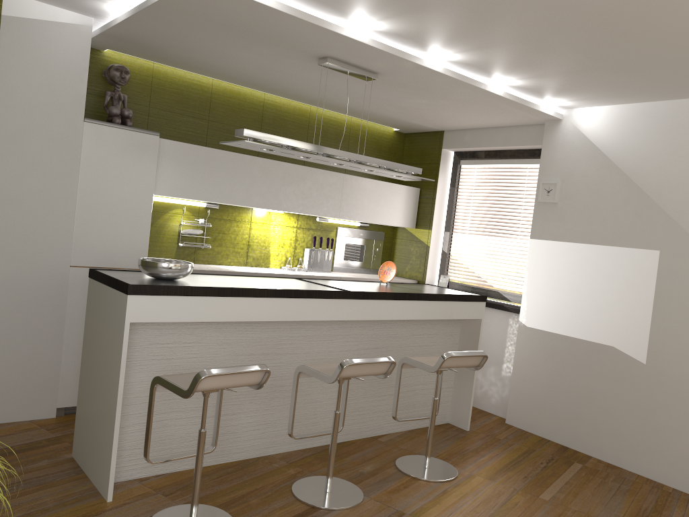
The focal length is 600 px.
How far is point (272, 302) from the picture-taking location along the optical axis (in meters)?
3.58

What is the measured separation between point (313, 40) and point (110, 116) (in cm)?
178

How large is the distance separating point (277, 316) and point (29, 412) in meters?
1.92

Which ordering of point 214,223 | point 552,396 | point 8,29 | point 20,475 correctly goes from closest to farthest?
point 20,475, point 8,29, point 552,396, point 214,223

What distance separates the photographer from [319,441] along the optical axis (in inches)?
165

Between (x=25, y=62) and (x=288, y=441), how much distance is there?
300cm

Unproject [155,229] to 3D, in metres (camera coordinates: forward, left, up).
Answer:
(4.94, 1.56, 0.24)

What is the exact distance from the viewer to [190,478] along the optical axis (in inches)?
136

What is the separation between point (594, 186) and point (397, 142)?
7.79 ft

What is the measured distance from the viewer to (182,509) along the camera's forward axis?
3.06 metres

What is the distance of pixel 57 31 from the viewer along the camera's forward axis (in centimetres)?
390

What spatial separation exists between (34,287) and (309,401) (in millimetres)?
1992

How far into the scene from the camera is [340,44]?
3676 mm

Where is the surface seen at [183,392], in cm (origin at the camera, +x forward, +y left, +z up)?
(268, 72, -60)

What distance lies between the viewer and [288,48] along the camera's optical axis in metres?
3.91

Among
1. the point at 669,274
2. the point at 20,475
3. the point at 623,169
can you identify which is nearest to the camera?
the point at 20,475

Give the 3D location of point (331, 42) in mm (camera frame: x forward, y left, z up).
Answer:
(3657, 80, 1326)

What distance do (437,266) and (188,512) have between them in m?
3.95

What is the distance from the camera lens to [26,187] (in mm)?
3885

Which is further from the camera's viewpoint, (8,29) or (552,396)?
(552,396)

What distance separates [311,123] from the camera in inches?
228

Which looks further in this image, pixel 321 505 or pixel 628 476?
pixel 628 476

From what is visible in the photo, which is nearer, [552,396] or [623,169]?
[623,169]
